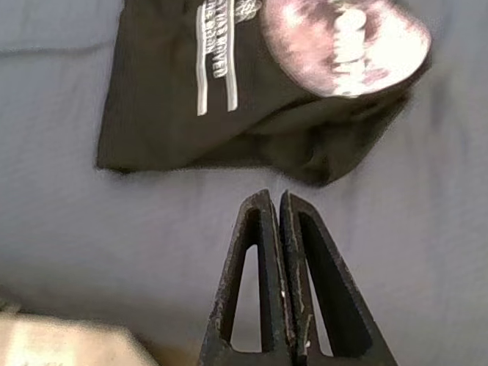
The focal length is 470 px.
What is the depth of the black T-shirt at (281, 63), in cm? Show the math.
Physical size ≈ 25.8 cm
Opposite edges: (115, 52), (419, 73)
Size in the image = √((419 − 115)² + (73 − 52)²) = 305 px
Depth = focal length × physical size / size in the image = 470 × 25.8 / 305 = 39.8 cm
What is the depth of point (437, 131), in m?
0.405
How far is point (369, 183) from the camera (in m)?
0.398
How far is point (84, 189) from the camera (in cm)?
41.7
